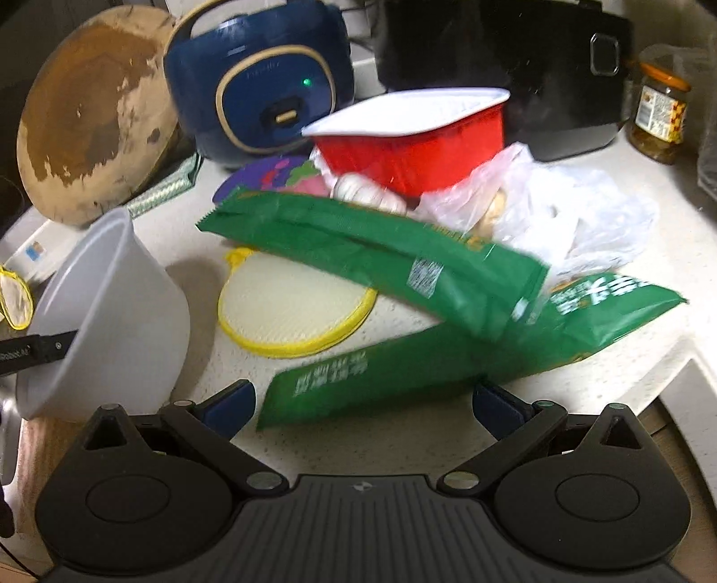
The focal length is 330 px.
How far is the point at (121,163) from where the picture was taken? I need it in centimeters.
37.9
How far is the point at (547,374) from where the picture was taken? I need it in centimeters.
16.1
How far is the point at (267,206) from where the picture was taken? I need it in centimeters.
22.2
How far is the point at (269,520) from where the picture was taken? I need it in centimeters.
4.5
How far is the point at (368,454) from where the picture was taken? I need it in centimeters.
15.6
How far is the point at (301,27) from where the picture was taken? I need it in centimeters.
24.2
